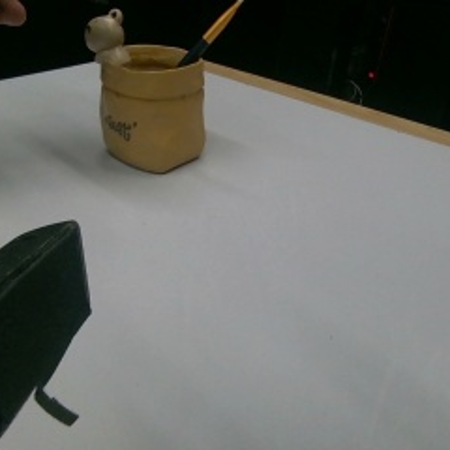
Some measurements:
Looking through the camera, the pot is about 28.6 cm away.
